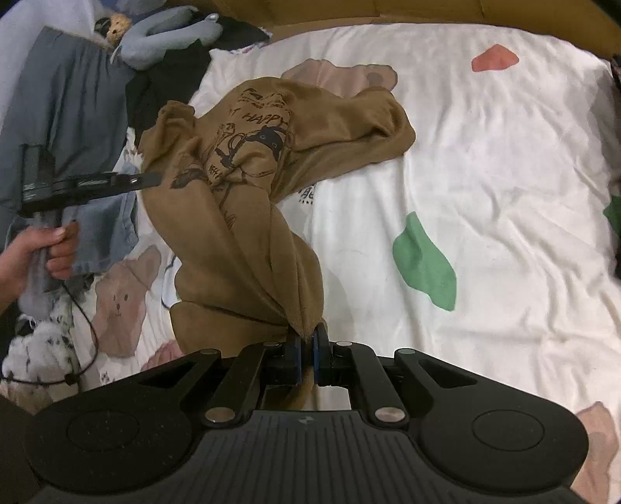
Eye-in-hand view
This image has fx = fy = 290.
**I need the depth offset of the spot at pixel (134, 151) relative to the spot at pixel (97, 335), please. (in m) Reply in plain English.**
Behind the spot at pixel (97, 335), at a greater camera distance, sits the spot at pixel (134, 151), by 0.160m.

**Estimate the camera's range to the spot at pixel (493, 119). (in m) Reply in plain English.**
The spot at pixel (493, 119) appears at a camera distance of 0.214m.

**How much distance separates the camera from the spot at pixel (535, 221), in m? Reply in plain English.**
Seen from the camera, the spot at pixel (535, 221) lies at a depth of 0.171m.

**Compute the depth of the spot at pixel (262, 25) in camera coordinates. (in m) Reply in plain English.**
From the viewpoint of this photo, the spot at pixel (262, 25) is 0.583m away.

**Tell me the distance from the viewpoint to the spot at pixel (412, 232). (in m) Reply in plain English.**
The distance from the camera to the spot at pixel (412, 232) is 0.215m.

